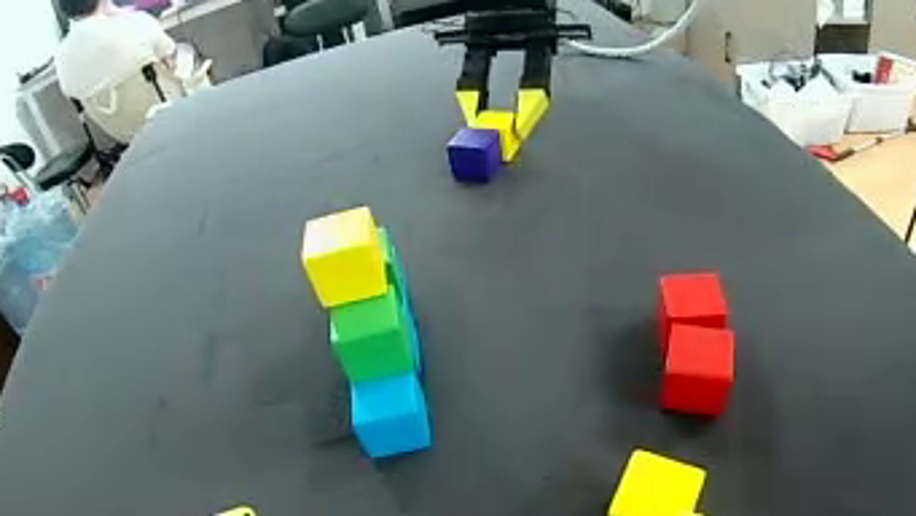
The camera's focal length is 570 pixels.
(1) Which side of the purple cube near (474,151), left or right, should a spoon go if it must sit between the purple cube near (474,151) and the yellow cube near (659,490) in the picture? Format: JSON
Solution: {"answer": "right"}
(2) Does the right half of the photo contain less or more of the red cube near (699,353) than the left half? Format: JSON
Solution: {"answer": "more"}
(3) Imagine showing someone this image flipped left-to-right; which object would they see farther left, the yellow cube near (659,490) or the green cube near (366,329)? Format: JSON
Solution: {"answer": "the yellow cube"}
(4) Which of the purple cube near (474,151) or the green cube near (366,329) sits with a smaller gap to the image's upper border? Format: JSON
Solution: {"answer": "the purple cube"}
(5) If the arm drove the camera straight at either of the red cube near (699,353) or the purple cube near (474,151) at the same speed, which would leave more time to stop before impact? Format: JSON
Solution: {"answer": "the purple cube"}
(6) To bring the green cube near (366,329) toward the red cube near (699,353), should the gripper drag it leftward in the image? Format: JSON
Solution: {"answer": "no"}
